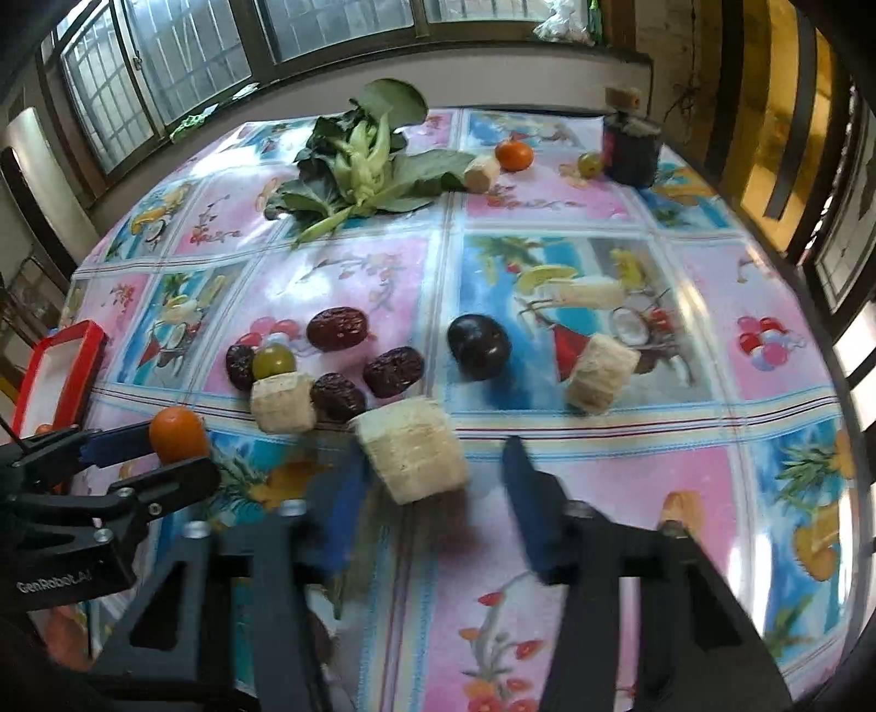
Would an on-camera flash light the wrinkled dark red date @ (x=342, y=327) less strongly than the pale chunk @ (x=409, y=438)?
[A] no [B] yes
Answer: [B]
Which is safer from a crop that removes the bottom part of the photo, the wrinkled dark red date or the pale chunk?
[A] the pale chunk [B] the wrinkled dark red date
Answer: [B]
